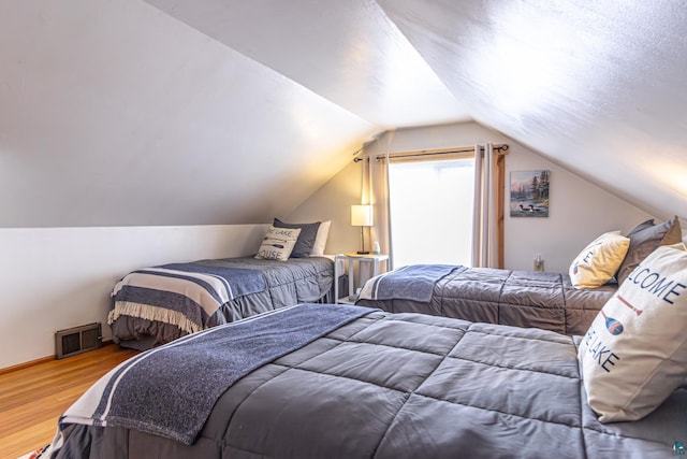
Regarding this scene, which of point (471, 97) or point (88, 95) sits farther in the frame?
point (471, 97)

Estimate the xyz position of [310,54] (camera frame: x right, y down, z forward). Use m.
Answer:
(-0.21, -1.10, 2.49)

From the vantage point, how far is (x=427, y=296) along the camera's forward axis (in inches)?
107

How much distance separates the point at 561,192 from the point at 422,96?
181cm

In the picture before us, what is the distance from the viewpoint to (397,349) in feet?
4.61

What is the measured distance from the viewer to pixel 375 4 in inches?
74.0

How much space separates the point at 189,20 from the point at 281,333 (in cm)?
171

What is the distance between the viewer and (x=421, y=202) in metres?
4.77

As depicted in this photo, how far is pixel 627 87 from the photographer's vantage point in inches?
44.8

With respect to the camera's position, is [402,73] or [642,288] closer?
[642,288]

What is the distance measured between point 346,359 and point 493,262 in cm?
329

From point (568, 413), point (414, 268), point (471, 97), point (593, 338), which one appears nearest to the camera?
point (568, 413)

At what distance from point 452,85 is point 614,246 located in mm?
1495

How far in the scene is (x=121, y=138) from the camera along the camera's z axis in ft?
8.91

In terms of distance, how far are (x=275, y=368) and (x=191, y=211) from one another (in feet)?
10.5

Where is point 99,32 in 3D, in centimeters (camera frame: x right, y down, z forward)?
(-122, -98, 198)

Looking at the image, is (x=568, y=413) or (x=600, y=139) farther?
(x=600, y=139)

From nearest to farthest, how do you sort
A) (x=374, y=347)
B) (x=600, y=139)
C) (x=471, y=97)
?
1. (x=374, y=347)
2. (x=600, y=139)
3. (x=471, y=97)

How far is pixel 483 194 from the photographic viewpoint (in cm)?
424

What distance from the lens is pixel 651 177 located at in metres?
2.06

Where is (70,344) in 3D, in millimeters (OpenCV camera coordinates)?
(-2184, 918, 3174)

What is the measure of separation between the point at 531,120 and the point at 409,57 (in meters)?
0.87

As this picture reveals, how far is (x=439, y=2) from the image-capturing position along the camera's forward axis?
4.30 ft
